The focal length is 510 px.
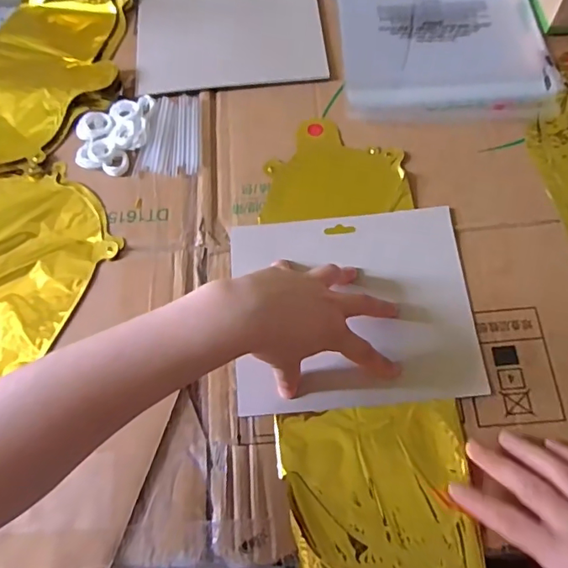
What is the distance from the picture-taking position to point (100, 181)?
0.48 meters

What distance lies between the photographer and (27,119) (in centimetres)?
50.3

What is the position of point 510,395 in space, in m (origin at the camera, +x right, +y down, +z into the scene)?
(0.173, 0.085, 0.390)

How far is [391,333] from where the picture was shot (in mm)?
413

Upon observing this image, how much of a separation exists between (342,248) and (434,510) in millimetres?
214

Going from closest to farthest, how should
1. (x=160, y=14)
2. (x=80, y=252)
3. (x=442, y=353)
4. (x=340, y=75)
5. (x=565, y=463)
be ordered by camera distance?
(x=565, y=463), (x=442, y=353), (x=80, y=252), (x=340, y=75), (x=160, y=14)

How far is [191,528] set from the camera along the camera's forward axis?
37.0 centimetres

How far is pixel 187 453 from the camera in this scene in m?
0.39

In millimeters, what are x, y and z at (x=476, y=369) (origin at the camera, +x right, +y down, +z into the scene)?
(151, 67, 398)

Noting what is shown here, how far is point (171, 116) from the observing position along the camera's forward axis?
0.50 metres

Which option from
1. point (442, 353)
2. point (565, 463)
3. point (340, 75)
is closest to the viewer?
point (565, 463)

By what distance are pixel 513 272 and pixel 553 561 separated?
0.21 metres

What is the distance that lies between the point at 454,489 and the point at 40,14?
64.2cm

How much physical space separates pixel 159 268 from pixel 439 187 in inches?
10.25

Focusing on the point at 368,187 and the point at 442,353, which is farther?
the point at 368,187

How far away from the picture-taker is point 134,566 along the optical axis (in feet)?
1.19

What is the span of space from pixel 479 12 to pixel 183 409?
1.669 ft

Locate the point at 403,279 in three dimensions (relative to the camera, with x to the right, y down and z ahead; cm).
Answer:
(10.1, -0.4, 42.9)

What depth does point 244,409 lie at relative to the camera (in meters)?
0.40

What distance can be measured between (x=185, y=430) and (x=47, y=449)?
0.458 ft

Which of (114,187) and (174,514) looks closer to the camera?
(174,514)

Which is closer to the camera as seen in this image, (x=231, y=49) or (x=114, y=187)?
(x=114, y=187)

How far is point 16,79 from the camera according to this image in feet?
1.73
